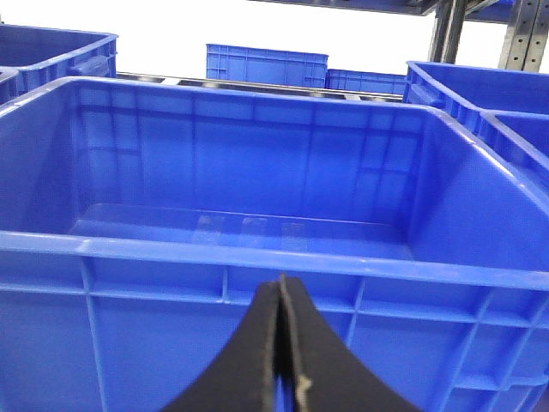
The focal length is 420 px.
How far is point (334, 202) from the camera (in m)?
0.540
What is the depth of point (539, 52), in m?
1.303
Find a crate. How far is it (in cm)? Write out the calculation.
Pixel: (227, 62)
Opposite edges: (207, 60), (325, 71)
Span in the image = sqrt((325 - 207)**2 + (71 - 60)**2) = 119 px
True span ~ 43.1 cm
Distance = focal length * true span / span in the image = 420 * 43.1 / 119 = 152.1 cm
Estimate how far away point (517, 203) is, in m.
0.309
